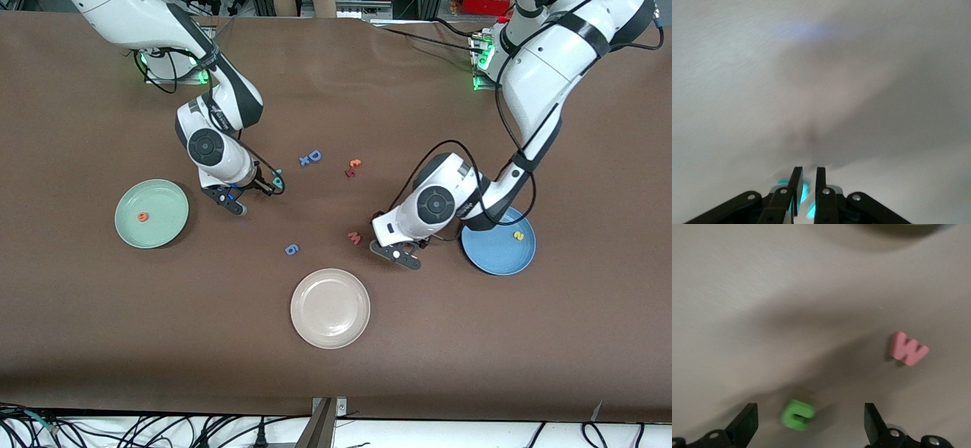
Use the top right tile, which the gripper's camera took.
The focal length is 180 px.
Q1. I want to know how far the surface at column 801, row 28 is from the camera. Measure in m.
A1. 0.138 m

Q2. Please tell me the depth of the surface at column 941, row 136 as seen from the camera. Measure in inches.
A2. 6.8 in

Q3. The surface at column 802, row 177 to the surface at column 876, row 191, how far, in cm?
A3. 8.7 cm

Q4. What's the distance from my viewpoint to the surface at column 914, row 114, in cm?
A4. 16.4 cm

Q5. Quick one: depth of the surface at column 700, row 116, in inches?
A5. 6.3 in

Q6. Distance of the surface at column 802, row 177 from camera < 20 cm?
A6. yep

